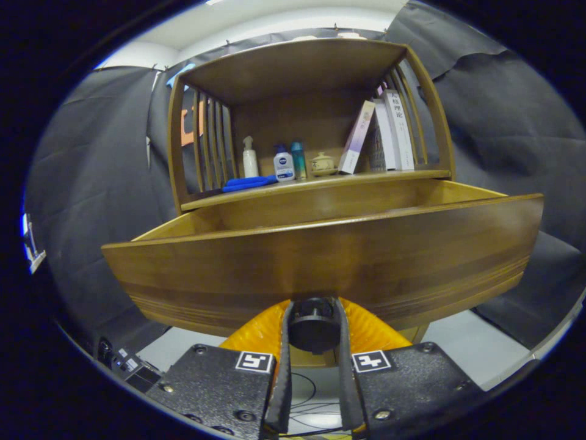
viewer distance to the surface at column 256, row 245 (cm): 13.0
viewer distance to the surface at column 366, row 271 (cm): 12.7
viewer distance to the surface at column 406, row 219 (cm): 11.2
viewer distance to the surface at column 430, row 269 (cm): 12.0
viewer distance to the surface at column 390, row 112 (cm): 37.8
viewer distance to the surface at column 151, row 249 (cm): 14.3
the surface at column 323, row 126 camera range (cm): 58.1
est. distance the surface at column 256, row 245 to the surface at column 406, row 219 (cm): 10.2
